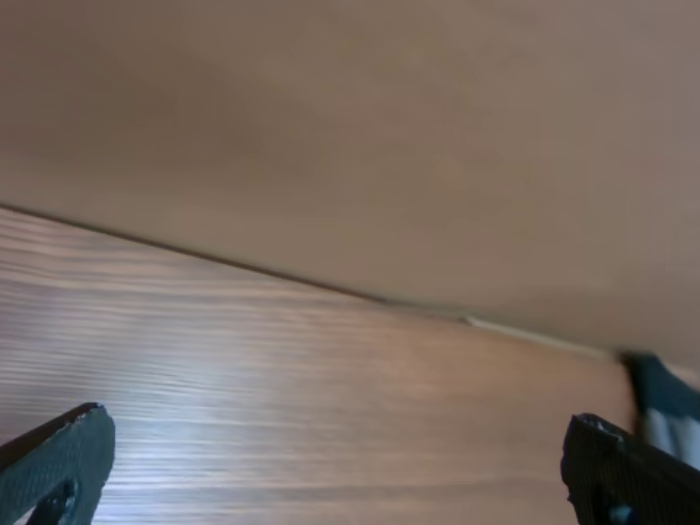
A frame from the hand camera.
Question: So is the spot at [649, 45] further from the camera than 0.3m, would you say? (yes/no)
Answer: no

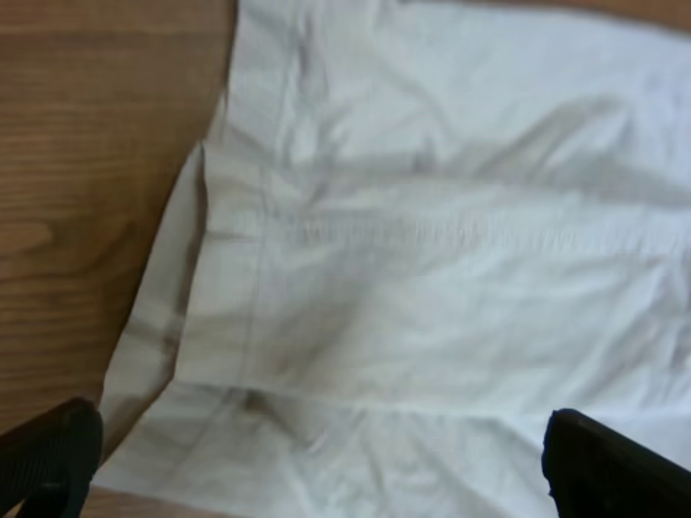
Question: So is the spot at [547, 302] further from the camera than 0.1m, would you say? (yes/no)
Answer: yes

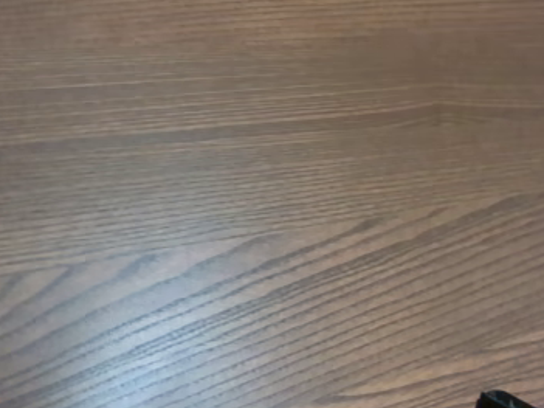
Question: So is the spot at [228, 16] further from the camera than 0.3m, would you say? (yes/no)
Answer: yes

